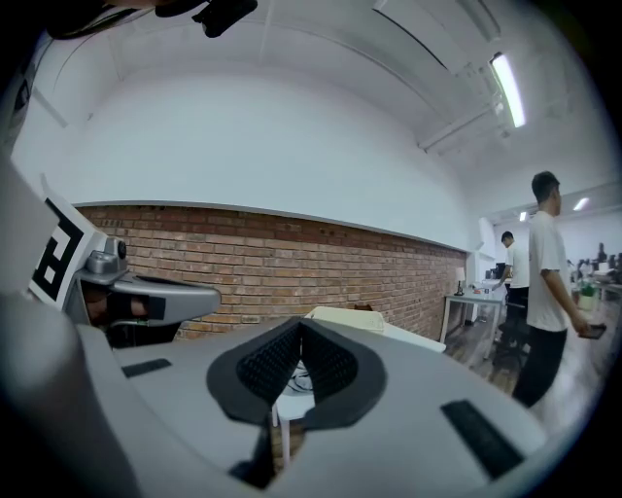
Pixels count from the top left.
**What is the depth value of the basket at 352,319 (cm)? Just the number.**
75.1

**please estimate depth for the surface at 323,201
Measure in cm. Just the number.**
87.5

**Under 40 centimetres from the camera, the surface at 368,195? (yes/no)**
no

